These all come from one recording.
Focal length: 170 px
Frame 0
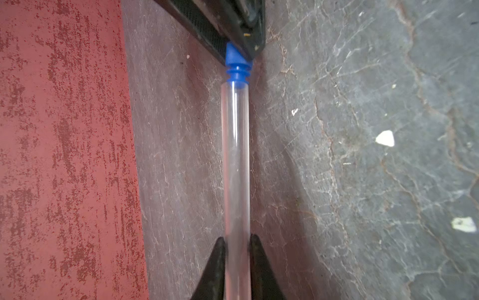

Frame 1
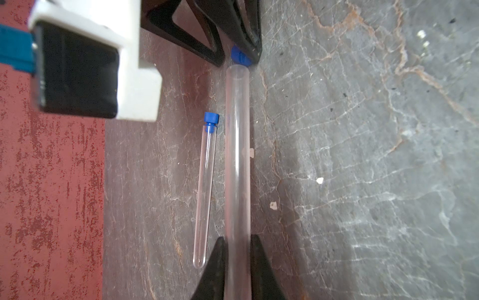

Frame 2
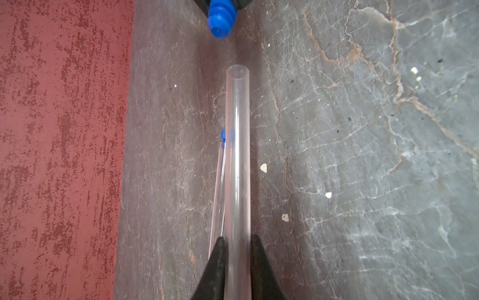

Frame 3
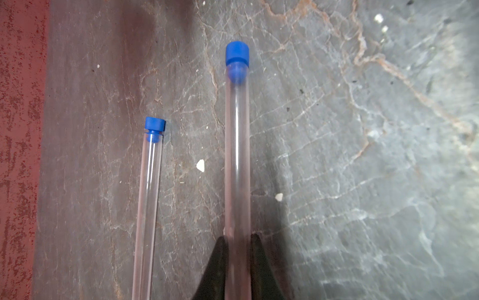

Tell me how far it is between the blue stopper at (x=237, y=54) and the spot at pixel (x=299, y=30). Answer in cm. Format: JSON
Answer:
{"value_cm": 3.8}
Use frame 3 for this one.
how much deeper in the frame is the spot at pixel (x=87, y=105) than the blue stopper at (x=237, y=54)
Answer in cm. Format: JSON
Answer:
{"value_cm": 15.0}
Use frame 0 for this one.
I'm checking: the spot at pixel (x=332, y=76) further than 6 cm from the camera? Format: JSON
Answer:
{"value": true}
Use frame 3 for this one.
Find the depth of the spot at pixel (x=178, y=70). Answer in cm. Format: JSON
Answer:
{"value_cm": 15.2}
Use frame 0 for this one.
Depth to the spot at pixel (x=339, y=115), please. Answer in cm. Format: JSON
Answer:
{"value_cm": 11.5}
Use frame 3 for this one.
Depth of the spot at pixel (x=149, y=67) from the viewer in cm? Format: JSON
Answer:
{"value_cm": 17.6}
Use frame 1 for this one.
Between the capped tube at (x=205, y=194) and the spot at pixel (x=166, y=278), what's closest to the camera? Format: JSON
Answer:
{"value": "capped tube at (x=205, y=194)"}
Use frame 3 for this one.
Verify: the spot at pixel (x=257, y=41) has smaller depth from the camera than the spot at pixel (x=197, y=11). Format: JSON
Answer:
{"value": true}
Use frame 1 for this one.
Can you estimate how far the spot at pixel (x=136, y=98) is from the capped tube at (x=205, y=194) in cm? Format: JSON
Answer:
{"value_cm": 13.6}
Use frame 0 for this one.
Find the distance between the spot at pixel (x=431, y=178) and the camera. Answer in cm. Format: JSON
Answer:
{"value_cm": 8.7}
